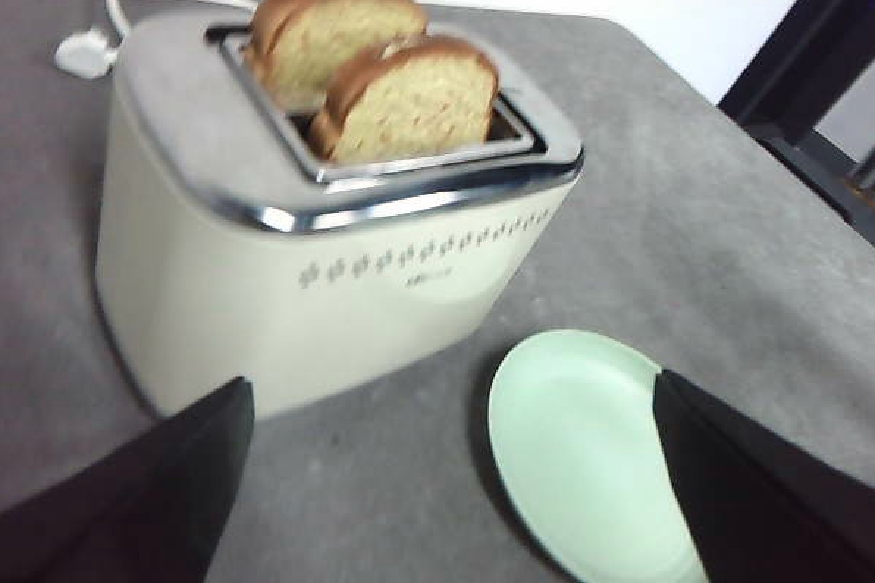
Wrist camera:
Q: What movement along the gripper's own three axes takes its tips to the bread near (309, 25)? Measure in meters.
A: 0.074 metres to the left, then 0.051 metres up, then 0.242 metres forward.
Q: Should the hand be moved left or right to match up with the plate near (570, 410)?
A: Right.
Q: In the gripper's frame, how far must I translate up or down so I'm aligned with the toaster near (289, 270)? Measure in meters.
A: 0.047 metres down.
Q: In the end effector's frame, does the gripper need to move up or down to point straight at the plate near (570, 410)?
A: Down.
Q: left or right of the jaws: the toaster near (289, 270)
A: Left.
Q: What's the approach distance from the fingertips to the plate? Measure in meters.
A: Around 0.321 metres.
